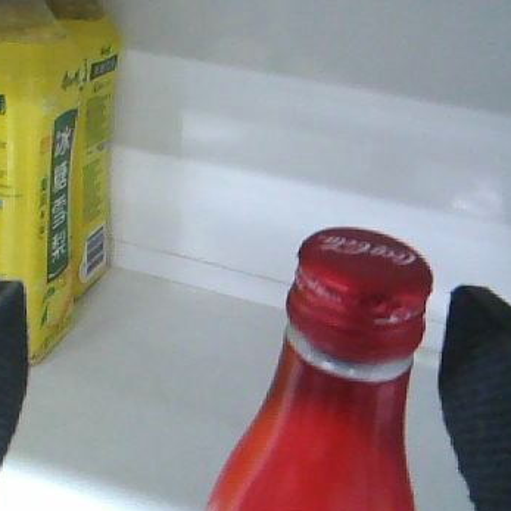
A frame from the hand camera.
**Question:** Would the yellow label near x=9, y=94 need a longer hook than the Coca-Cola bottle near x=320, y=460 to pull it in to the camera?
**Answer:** Yes.

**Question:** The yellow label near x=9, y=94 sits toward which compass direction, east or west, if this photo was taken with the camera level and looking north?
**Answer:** West.

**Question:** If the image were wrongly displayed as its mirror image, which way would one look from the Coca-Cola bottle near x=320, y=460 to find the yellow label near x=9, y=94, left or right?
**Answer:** Right.

